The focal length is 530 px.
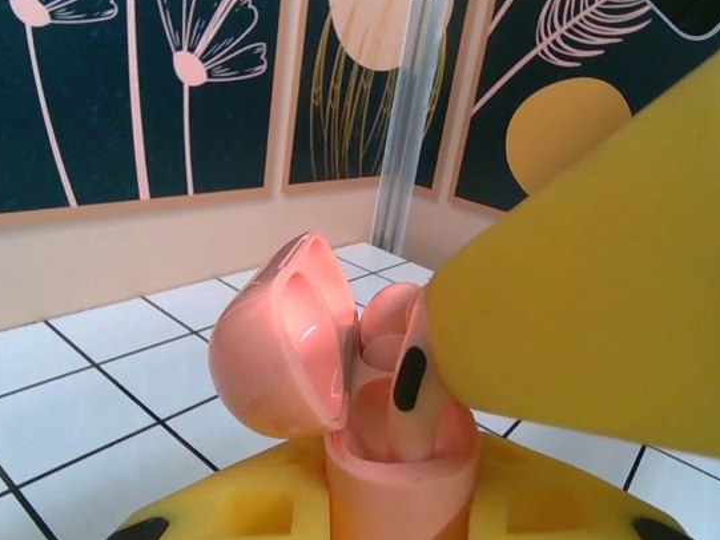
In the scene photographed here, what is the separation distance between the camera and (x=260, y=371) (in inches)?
2.51

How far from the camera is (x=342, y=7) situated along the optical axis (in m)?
0.681

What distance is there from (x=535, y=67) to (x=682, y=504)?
0.570 m

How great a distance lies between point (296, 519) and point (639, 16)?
2.475 feet

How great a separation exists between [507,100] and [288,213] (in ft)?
1.174

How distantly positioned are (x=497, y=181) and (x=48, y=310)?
0.604 metres

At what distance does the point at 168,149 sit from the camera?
56.0 centimetres

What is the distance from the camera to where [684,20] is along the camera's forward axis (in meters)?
0.106

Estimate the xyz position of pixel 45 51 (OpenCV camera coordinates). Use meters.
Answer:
(-0.261, -0.182, 0.445)

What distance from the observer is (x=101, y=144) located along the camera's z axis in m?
0.506

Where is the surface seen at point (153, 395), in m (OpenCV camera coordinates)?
(-0.170, 0.104, 0.439)

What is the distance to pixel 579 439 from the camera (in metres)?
0.463

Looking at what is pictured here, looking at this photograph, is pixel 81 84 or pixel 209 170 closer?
pixel 81 84

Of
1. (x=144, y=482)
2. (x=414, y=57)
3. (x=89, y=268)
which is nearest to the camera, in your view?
(x=144, y=482)

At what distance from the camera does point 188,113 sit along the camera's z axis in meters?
0.564

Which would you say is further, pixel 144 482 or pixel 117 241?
pixel 117 241

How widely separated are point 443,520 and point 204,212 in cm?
59.8

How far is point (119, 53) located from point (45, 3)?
6.8 cm

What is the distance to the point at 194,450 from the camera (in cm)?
38.8

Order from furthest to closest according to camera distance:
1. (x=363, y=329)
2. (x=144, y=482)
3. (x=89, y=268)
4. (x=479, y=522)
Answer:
(x=89, y=268) > (x=144, y=482) > (x=363, y=329) > (x=479, y=522)

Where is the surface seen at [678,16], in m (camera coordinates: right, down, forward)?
(0.067, -0.053, 0.107)

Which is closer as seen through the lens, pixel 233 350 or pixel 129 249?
pixel 233 350

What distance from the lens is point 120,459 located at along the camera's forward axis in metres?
0.370
